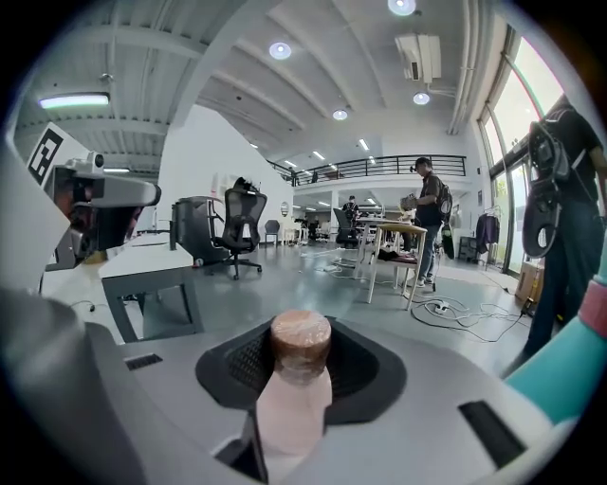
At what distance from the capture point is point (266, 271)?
2.00m

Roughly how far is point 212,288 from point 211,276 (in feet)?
1.34

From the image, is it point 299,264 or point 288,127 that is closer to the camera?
point 299,264

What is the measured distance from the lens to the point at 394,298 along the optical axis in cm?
123.7

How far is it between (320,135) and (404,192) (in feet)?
16.03

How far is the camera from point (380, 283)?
163.7 cm

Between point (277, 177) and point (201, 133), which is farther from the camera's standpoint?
point (277, 177)

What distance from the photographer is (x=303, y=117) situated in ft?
18.02

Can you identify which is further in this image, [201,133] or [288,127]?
[288,127]

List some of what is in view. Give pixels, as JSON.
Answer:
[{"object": "bottle", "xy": [292, 403]}]

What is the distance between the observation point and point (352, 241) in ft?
7.36

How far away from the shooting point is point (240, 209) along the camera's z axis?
1510mm

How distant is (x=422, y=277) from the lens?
1426mm

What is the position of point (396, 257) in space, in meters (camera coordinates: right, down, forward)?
(0.783, 0.102, 1.084)

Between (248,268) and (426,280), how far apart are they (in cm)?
252.5

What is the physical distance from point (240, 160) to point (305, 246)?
3223 mm

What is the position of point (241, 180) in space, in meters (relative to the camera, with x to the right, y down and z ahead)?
(-0.685, -0.704, 1.395)

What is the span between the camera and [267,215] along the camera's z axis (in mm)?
4250
